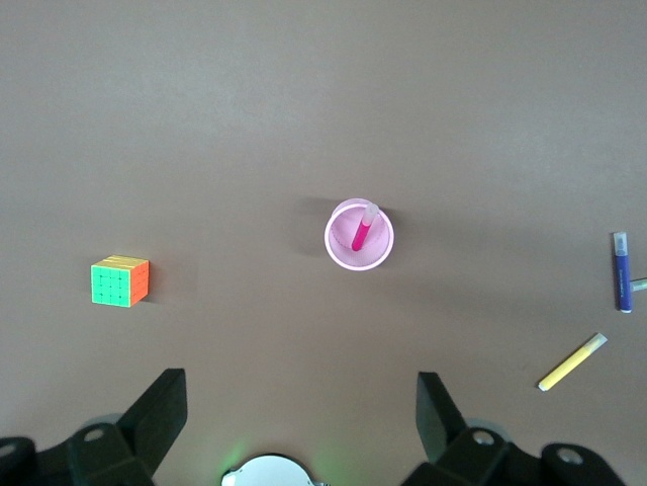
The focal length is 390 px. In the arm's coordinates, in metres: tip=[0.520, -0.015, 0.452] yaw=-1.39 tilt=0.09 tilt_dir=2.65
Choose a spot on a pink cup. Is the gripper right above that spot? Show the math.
Pink cup: at (342, 225)
Going straight down, the gripper lands at: (336, 243)
Gap right in the image ~ 0.009 m
Gap up in the image ~ 0.025 m
Image right, in the arm's axes = (cos(yaw), sin(yaw)) = (cos(-1.39), sin(-1.39)) = (0.180, -0.984)
Image up, in the arm's axes = (-sin(yaw), cos(yaw)) = (0.984, 0.180)
Move = gap right * image right + gap up * image up = 0.009 * (0.180, -0.984) + 0.025 * (0.984, 0.180) = (0.026, -0.004) m
Goal = tip + move = (0.520, -0.015) + (0.026, -0.004) = (0.546, -0.019) m
Length of the move = sqrt(0.026**2 + (-0.004)**2) = 0.026 m
Lined up (within 0.02 m)? 0.026 >= 0.02, so no
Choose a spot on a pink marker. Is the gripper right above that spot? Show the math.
Pink marker: at (371, 210)
Going straight down, the gripper lands at: (336, 243)
Gap right in the image ~ 0.048 m
Gap up in the image ~ 0.053 m
Image right, in the arm's axes = (cos(yaw), sin(yaw)) = (cos(-1.39), sin(-1.39)) = (0.180, -0.984)
Image up, in the arm's axes = (-sin(yaw), cos(yaw)) = (0.984, 0.180)
Move = gap right * image right + gap up * image up = 0.048 * (0.180, -0.984) + 0.053 * (0.984, 0.180) = (0.061, -0.038) m
Goal = tip + move = (0.520, -0.015) + (0.061, -0.038) = (0.581, -0.053) m
Length of the move = sqrt(0.061**2 + (-0.038)**2) = 0.072 m
Lined up (within 0.02 m)? 0.072 >= 0.02, so no
